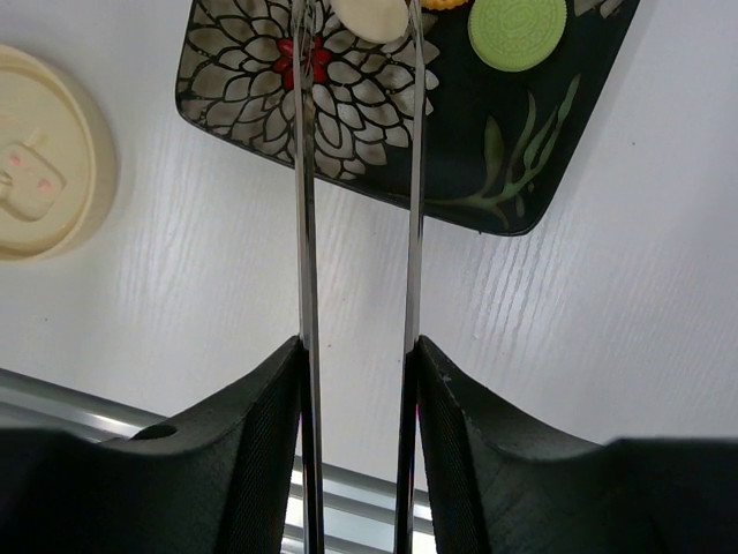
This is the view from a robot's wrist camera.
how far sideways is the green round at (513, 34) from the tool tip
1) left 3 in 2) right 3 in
2
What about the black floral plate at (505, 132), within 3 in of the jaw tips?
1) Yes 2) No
2
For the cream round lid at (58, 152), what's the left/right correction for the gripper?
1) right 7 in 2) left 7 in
2
